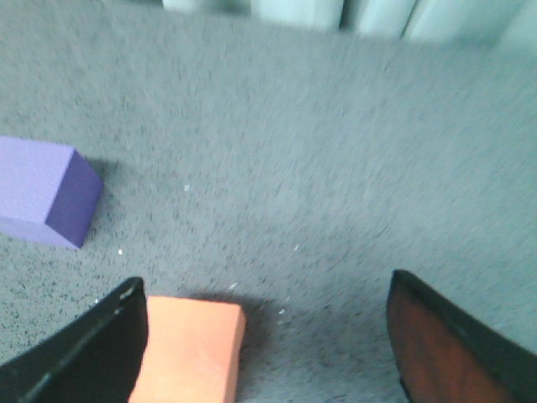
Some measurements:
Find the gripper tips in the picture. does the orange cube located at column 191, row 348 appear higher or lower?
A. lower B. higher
A
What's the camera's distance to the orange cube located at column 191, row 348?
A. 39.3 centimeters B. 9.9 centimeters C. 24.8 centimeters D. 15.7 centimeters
C
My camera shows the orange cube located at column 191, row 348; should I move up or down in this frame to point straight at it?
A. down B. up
A
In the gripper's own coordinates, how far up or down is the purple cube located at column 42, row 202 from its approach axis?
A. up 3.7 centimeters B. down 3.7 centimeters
B
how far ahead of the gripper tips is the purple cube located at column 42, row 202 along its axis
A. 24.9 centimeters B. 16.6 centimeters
B
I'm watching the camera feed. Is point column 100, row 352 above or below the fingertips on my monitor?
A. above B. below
B
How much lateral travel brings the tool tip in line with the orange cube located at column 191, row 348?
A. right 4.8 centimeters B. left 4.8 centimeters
B
